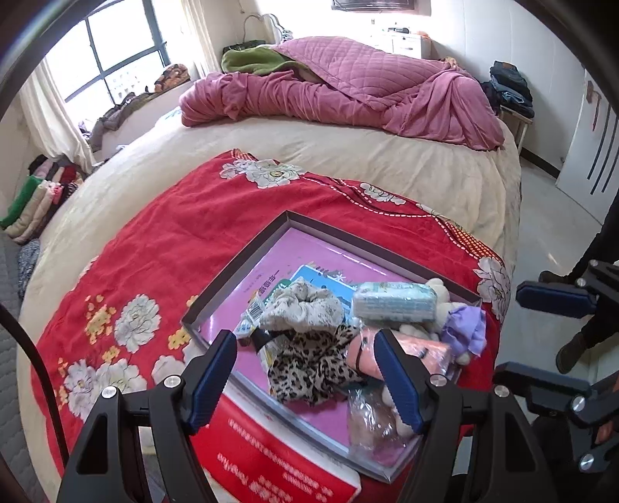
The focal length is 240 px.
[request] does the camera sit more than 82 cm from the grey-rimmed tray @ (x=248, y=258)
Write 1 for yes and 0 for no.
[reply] 0
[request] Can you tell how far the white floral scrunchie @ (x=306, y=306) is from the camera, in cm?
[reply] 21.2 cm.
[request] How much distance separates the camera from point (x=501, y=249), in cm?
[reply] 30.2 cm.
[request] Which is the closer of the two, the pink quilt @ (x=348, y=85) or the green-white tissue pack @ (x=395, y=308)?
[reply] The green-white tissue pack.
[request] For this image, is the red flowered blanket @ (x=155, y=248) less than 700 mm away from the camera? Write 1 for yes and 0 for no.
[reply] 1
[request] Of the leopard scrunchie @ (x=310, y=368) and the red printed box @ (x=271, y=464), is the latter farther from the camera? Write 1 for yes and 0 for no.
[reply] 0
